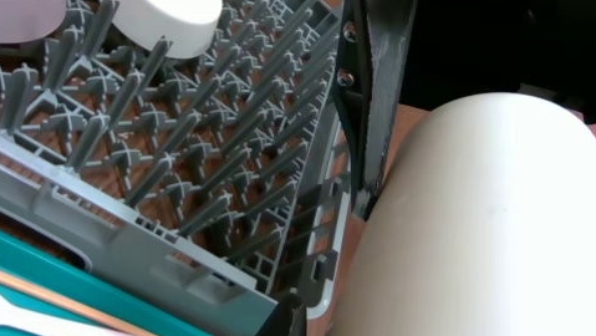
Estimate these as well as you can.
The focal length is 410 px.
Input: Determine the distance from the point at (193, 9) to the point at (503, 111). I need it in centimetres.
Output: Just about 36 centimetres.
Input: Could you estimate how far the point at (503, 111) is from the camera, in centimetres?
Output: Close to 10 centimetres.
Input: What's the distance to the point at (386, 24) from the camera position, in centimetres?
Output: Depth: 11 centimetres.
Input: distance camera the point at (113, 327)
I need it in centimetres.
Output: Its depth is about 31 centimetres.
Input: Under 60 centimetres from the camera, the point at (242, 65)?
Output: Yes
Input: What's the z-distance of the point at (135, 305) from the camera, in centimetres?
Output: Close to 32 centimetres.
